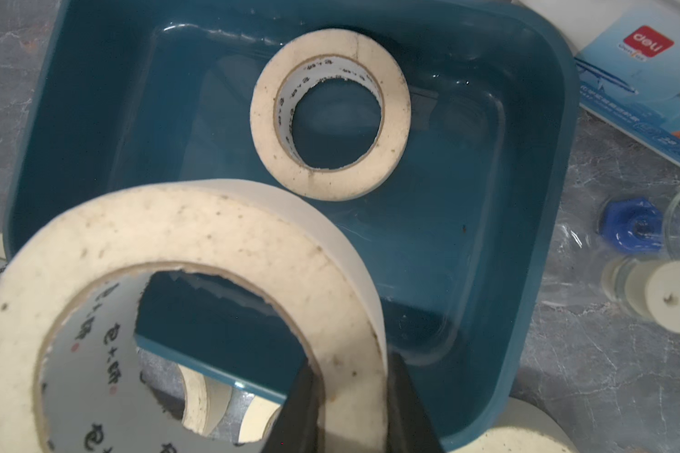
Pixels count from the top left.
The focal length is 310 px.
Which is further off, the dark teal storage box seen at (176, 19) or the art tape roll seen at (328, 54)? -> The dark teal storage box
need width of the art tape roll seen at (328, 54)
Give it in centimetres. -> Approximately 11.6 centimetres
